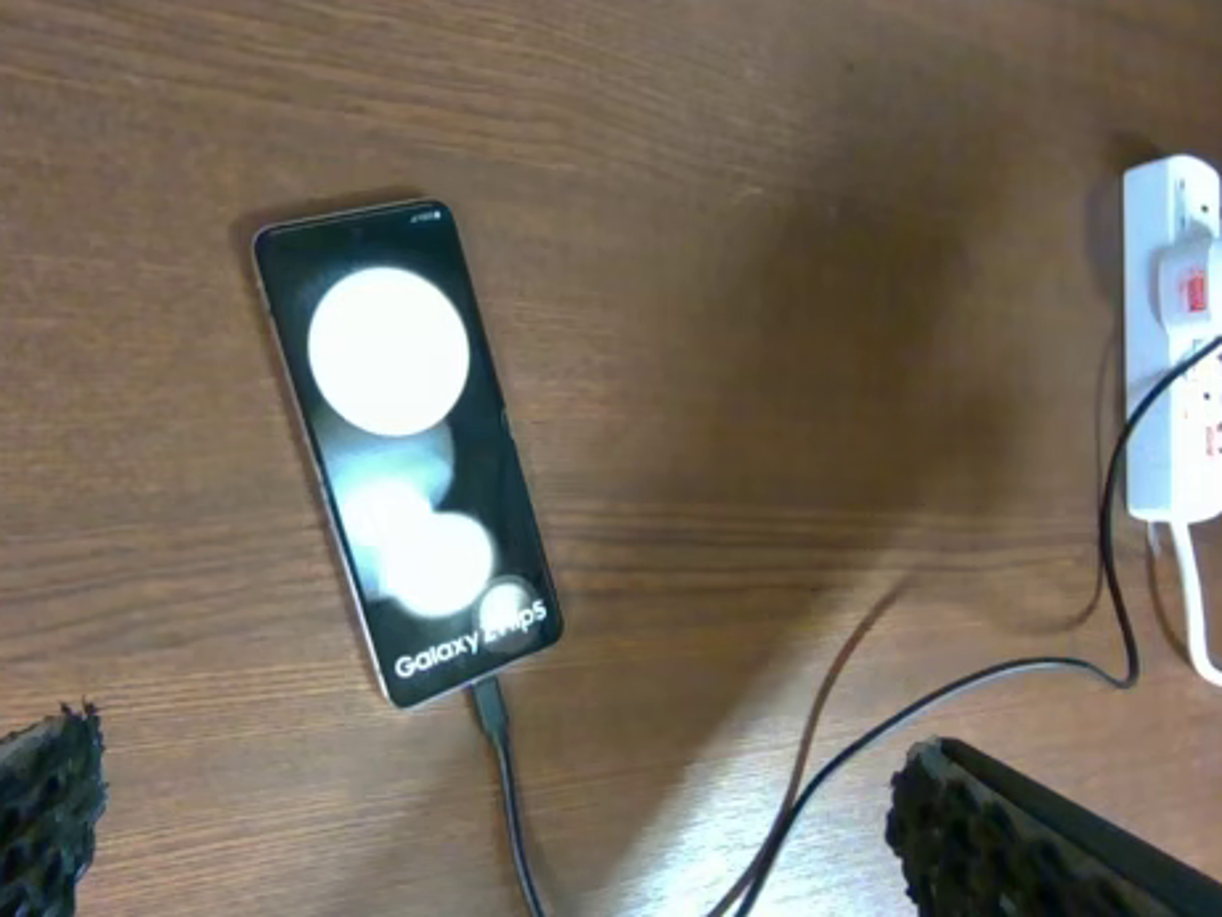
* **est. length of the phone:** 16 cm
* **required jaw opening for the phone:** 7 cm
